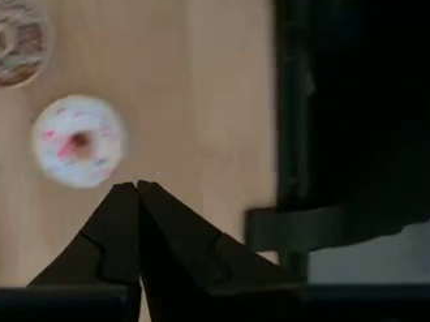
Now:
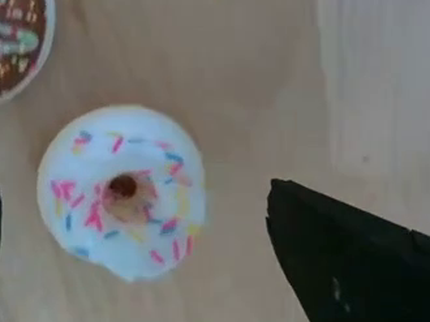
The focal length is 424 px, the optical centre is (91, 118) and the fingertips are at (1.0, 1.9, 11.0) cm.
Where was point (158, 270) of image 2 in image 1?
[95, 183]
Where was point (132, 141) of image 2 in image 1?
[85, 114]
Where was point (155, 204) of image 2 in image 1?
[95, 148]
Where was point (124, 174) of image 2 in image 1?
[80, 131]
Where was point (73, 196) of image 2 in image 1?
[52, 138]
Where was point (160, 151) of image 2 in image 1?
[99, 121]
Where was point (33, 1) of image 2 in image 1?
[42, 37]
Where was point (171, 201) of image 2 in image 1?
[103, 147]
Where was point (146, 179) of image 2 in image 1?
[91, 135]
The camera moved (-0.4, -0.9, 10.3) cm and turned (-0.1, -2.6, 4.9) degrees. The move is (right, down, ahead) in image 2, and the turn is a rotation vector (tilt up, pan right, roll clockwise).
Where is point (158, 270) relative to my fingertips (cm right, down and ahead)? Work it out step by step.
Same point in image 1: (95, 183)
Lens distortion: small
With the camera's turn undone = (95, 183) rotated by (0.1, 2.6, -4.9) degrees = (120, 181)
Disparity in y = 181 - 270 = -89 px
Pixels from centre = 181 - 118 = 63 px
Depth = (focal length * move down - pixels from centre * move ahead) / disparity = (424 * (-0.9) - 63 * 10.3) / (-89) = (-381.6 - 648.9) / (-89) = -1030.5 / (-89) = 11.6 cm
Right of the camera = (x - centre x) * depth / focal length = (158 - 91) * 11.6 / 424 = 1.8 cm
Down from the camera = (y - centre y) * depth / focal length = (270 - 118) * 11.6 / 424 = 4.2 cm
From the fingertips = (right, down, depth) - fingertips = (1.8, 4.2, 11.6) - (1.0, 1.9, 11.0) = (0.8, 2.3, 0.6) cm
Between the fingers? no
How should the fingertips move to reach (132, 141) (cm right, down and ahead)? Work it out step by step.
Same point in image 1: (85, 114)
Lens distortion: small
With the camera's turn undone = (85, 114) rotated by (0.1, 2.6, -4.9) degrees = (104, 113)
Disparity in x = 104 - 132 = -28 px
Pixels from centre = 104 - 91 = 13 px
Depth = (focal length * move right - pixels from centre * move ahead) / disparity = (424 * (-0.4) - 13 * 10.3) / (-28) = (-169.6 - 133.9) / (-28) = -303.5 / (-28) = 10.8 cm
Right of the camera = (x - centre x) * depth / focal length = (132 - 91) * 10.8 / 424 = 1.0 cm
Down from the camera = (y - centre y) * depth / focal length = (141 - 118) * 10.8 / 424 = 0.6 cm
From the fingertips = (right, down, depth) - fingertips = (1.0, 0.6, 10.8) - (1.0, 1.9, 11.0) = (0.0, -1.3, -0.2) cm
Between the fingers? maybe
